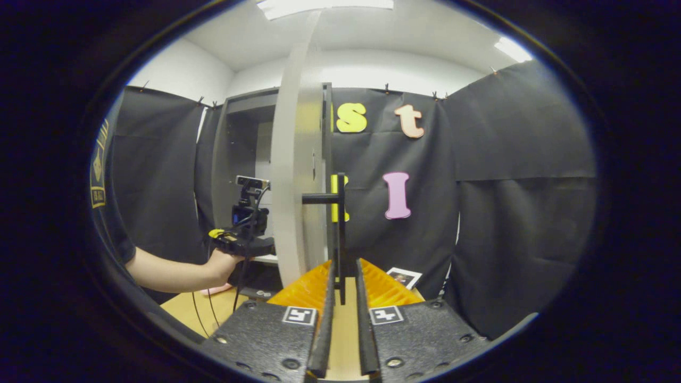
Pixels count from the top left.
Input: Is the point at (431, 205) at less than 40cm from the camera?
Output: no
Input: What depth would a depth sensor at the camera report for the point at (360, 162)? (in centimetres) Leave out the unit.
Output: 71.3
Input: What distance is the point at (414, 234) from the camera at? (in centimetres) Leave out the unit.
Output: 72.1
Input: what is distance of the point at (418, 238) to the camera
(in centimetres) Leave out the unit.
Output: 72.1
Input: How much distance separates the camera from the point at (456, 204)? (in centimetres) Leave out the unit.
Output: 71.0
